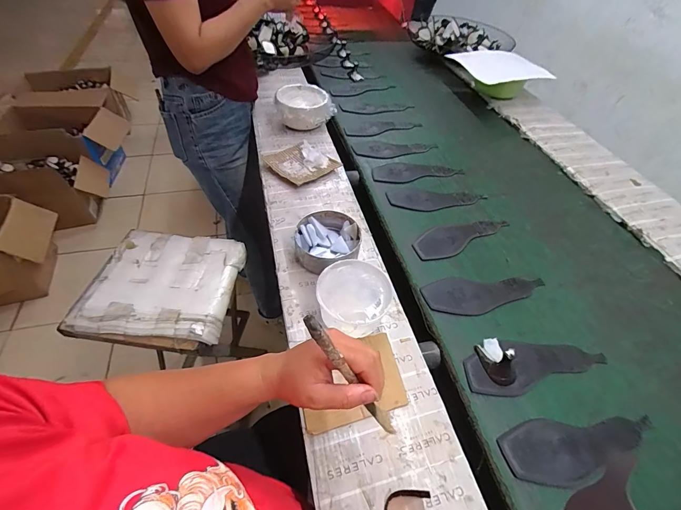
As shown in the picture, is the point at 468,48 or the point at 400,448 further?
the point at 468,48

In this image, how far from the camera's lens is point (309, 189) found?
0.753 m

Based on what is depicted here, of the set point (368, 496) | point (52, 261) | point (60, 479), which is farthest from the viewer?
point (52, 261)

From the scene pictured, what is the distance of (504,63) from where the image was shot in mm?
1161

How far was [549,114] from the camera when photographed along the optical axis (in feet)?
3.573

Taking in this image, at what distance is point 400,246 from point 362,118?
0.532m

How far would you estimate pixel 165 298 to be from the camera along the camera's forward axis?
2.426ft

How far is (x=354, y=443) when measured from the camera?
0.429m

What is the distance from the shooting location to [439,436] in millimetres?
440

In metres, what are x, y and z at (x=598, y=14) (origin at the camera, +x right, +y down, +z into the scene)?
(1.277, -1.191, 1.662)

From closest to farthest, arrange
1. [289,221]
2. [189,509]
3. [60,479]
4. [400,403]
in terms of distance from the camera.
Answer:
[60,479] < [189,509] < [400,403] < [289,221]

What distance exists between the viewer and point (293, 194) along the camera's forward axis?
73.9cm

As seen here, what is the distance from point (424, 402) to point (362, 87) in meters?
1.039

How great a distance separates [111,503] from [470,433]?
44.8 centimetres

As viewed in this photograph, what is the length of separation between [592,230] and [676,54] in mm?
1325

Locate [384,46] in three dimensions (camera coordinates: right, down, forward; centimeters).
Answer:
(17.8, -83.4, 134.0)

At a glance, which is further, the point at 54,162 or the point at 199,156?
the point at 54,162

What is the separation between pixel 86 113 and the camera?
6.293 ft

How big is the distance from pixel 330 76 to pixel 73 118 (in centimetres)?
165.8

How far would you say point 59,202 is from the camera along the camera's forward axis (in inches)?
60.02

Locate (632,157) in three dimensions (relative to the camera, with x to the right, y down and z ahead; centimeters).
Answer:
(131.6, -44.0, 151.3)

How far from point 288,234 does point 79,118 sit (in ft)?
6.623
